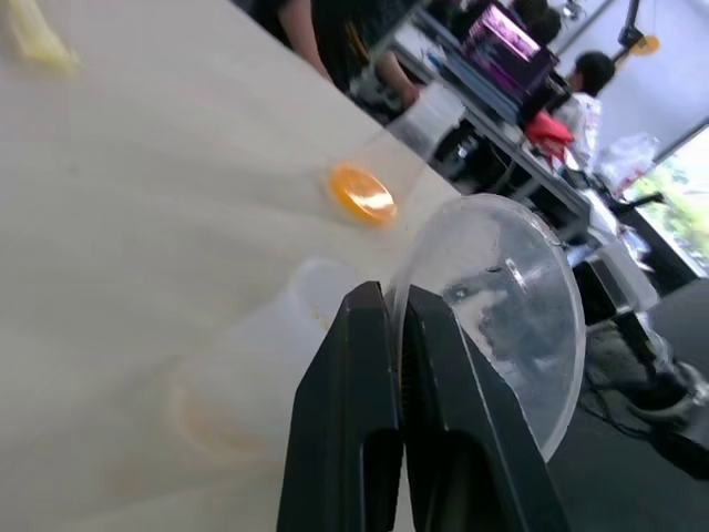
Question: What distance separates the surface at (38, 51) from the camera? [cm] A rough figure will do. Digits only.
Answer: 38

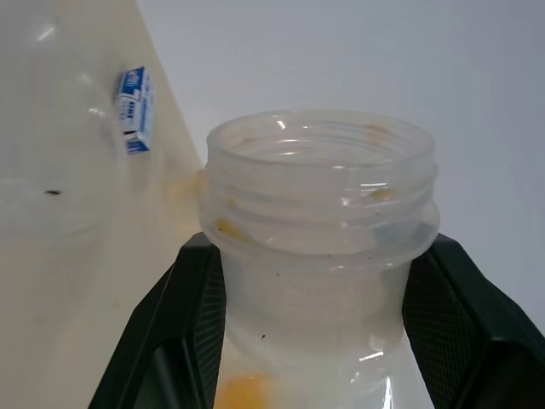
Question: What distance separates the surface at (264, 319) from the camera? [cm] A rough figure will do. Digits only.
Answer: 8

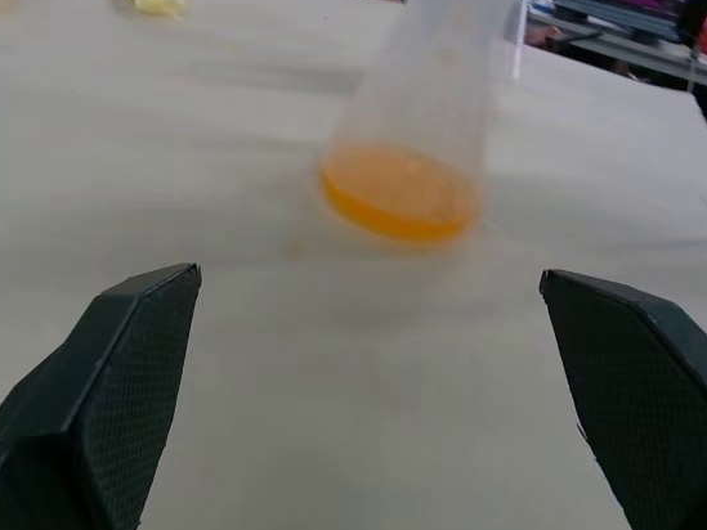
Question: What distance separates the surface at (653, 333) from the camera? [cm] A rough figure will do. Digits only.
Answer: 7

